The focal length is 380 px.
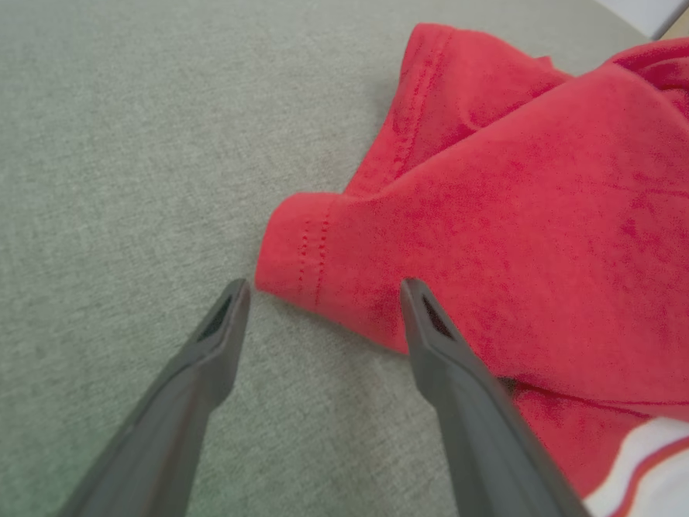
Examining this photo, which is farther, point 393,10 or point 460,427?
point 393,10

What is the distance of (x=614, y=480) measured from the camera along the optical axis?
0.110 meters

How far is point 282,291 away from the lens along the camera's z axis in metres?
0.110

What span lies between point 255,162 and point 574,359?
0.126 meters

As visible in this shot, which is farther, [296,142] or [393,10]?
[393,10]

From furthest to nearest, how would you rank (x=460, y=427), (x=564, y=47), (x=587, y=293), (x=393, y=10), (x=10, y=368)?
(x=564, y=47) > (x=393, y=10) > (x=587, y=293) > (x=10, y=368) > (x=460, y=427)

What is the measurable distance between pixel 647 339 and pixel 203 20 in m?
0.241

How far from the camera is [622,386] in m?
0.111

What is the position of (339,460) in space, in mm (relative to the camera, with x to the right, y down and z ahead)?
(-1, 56, 105)

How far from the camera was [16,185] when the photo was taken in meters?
0.115

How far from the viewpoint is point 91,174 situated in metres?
0.124

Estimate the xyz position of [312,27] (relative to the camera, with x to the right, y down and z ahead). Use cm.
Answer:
(-1.9, -13.8, 22.1)

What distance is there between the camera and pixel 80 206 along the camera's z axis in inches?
4.61

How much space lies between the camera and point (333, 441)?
10.6cm

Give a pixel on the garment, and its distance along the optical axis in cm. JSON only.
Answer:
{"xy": [562, 239], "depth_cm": 11.9}

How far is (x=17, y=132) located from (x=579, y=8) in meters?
0.501

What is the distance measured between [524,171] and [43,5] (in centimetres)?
24.0

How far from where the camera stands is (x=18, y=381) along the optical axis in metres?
0.089
